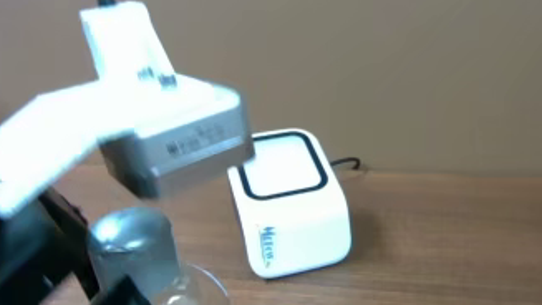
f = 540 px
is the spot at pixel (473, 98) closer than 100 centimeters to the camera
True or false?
true
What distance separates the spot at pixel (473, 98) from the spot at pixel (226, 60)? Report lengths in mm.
281 millimeters
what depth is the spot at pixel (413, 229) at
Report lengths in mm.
497 millimeters
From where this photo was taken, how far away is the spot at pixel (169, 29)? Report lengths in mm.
644 millimeters
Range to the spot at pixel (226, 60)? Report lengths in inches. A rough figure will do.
25 inches
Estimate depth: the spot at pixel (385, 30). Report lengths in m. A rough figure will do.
0.57 meters
